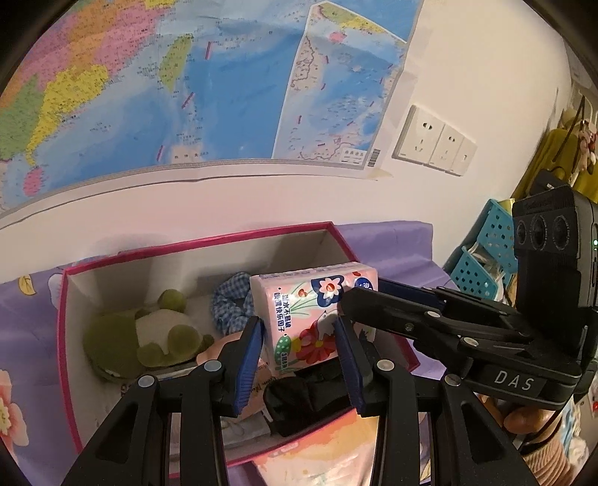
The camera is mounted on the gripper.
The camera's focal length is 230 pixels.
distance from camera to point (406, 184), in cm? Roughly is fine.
Around 35 centimetres.
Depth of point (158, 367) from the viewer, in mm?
Around 170 millimetres.
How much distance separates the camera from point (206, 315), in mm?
Around 240 millimetres.
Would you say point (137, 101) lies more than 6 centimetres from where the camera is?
Yes.
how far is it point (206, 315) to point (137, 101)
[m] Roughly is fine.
Around 0.23 metres.
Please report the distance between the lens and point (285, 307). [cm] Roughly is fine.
Around 11 centimetres.
